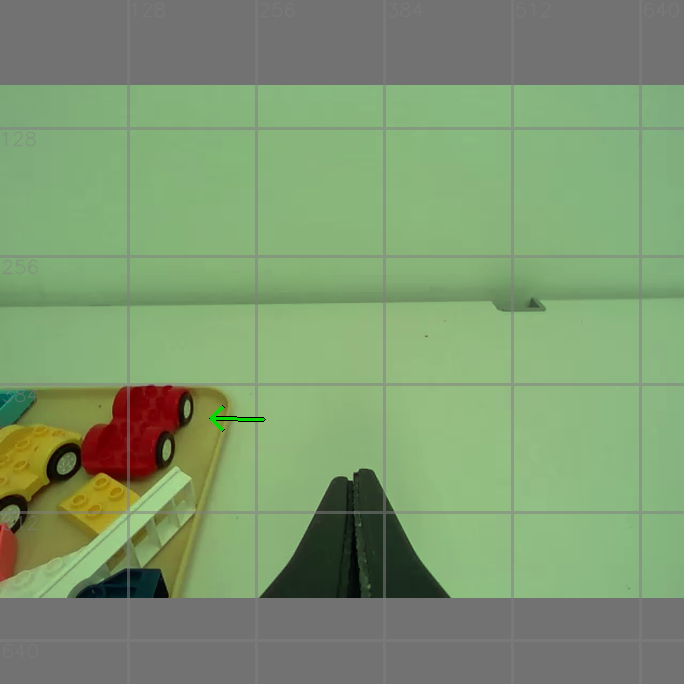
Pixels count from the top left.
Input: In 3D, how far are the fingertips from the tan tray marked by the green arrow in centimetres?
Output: approximately 30.2 centimeters
